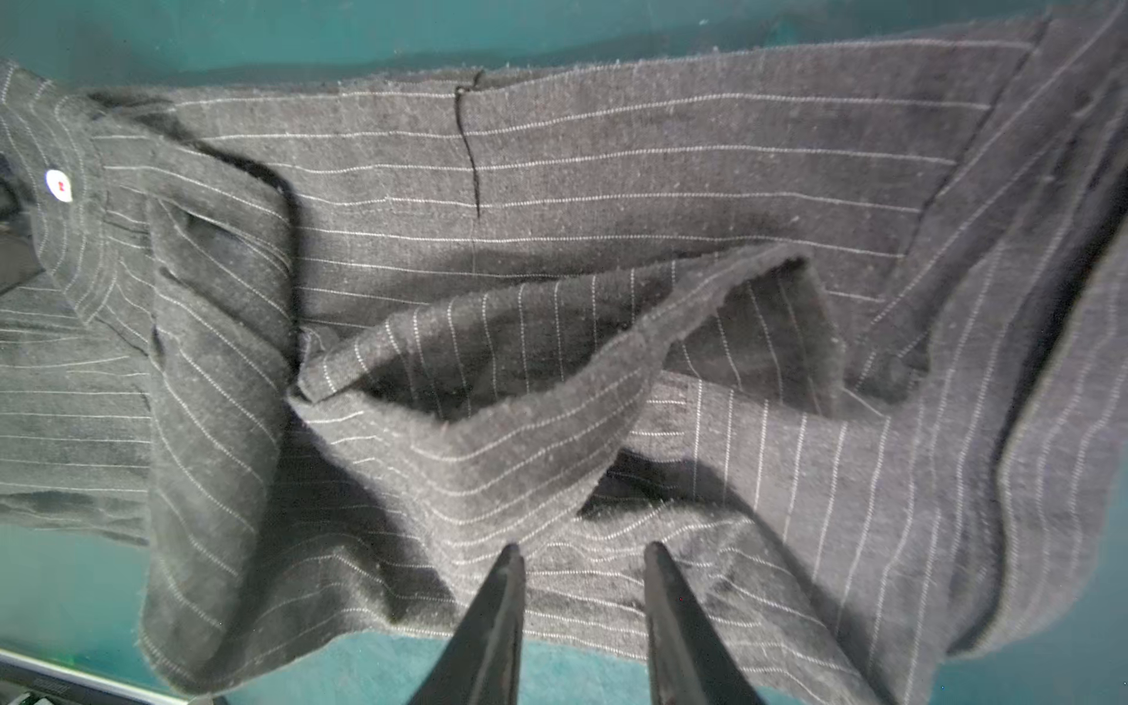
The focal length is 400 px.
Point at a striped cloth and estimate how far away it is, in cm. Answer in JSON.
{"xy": [832, 209], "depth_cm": 11.1}
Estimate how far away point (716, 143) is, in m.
0.113
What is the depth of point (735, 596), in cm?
14.8
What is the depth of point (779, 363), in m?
0.114
